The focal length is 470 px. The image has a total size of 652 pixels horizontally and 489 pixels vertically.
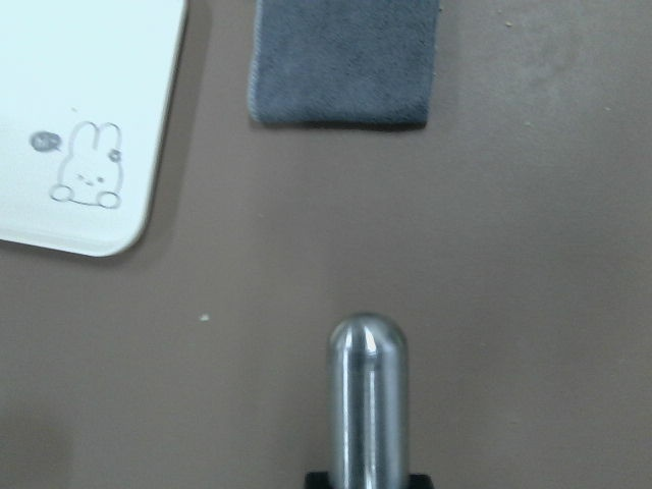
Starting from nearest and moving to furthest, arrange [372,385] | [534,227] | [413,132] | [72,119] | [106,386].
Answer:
[372,385], [534,227], [413,132], [106,386], [72,119]

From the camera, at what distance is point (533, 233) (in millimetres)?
286

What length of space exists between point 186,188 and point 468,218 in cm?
19.5

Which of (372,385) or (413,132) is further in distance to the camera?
(413,132)

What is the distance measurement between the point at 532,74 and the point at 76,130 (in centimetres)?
32.8

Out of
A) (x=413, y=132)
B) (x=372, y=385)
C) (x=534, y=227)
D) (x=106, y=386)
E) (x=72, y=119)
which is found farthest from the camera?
(x=72, y=119)

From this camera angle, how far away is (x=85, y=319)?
34.2 cm

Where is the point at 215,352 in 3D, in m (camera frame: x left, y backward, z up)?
(0.076, -0.319, -0.074)

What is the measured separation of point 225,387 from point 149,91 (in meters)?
0.223

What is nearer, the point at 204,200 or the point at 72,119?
the point at 204,200

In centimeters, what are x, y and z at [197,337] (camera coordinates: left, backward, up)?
(8.9, -32.3, -6.5)

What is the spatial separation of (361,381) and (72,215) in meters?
0.265

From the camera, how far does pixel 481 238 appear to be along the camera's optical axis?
29.2 cm

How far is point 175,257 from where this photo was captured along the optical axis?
0.333 meters

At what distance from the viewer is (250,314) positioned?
31.7cm

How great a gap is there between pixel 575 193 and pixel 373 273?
13.1cm

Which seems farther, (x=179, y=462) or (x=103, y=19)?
(x=103, y=19)

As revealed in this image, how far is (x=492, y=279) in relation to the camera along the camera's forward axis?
28.8 cm

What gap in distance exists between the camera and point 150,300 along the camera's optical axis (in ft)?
1.093

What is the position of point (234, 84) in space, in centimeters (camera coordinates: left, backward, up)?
(6.6, -33.9, 11.4)

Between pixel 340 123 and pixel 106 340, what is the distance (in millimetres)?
225

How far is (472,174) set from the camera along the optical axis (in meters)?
0.298

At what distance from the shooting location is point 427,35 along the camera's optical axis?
30.3 cm
